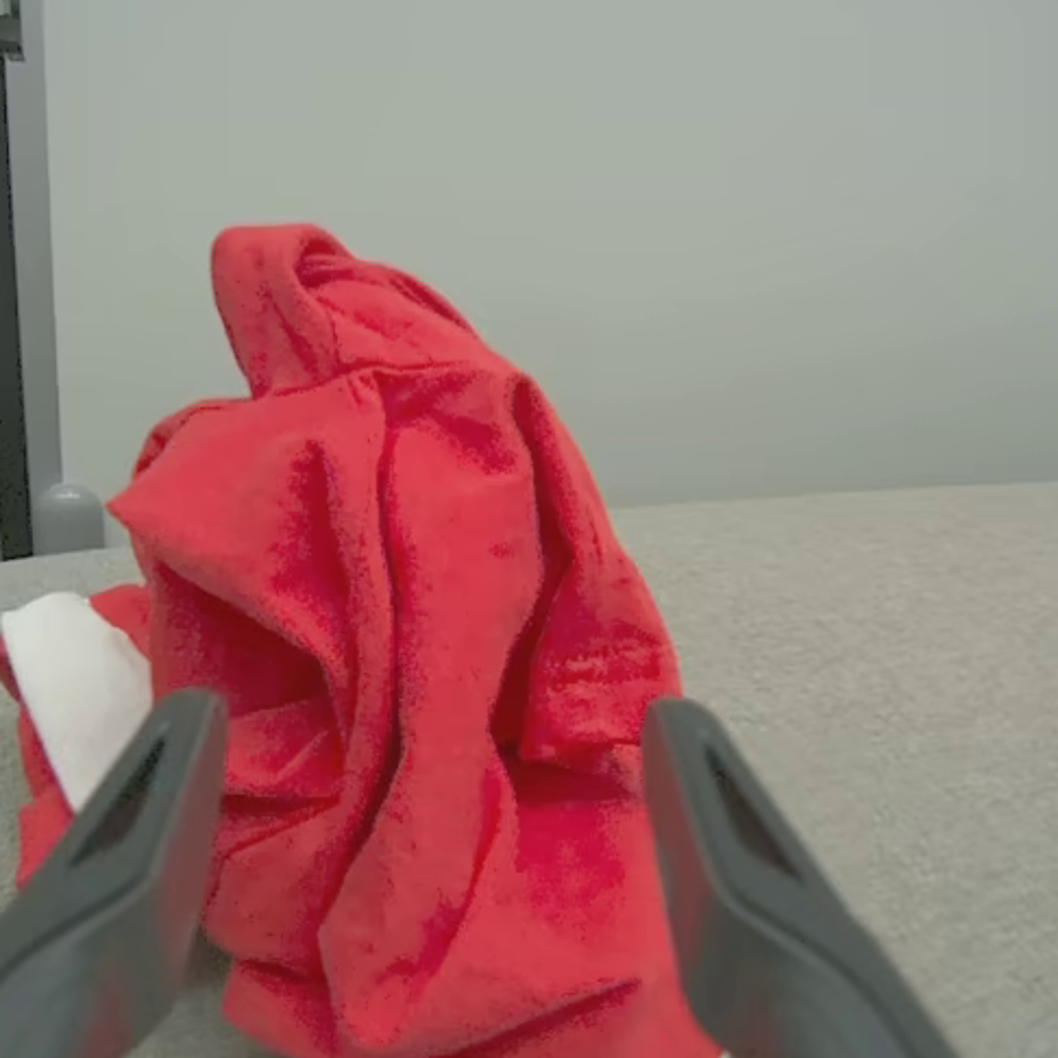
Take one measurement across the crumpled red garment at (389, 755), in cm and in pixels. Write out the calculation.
Physical size ≈ 9.4 cm
Opposite edges: (212, 940), (611, 525)
Size in the image = √((611 − 212)² + (940 − 525)²) = 576 px
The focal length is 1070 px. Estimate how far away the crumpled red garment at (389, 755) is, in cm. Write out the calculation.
Depth = focal length × physical size / size in the image = 1070 × 9.4 / 576 = 17.5 cm
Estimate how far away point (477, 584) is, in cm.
16.1
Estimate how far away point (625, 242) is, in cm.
68.8
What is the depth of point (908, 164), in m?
0.74
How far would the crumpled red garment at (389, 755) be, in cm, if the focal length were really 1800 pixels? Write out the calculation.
Depth = focal length × physical size / size in the image = 1800 × 9.4 / 576 = 29.4 cm
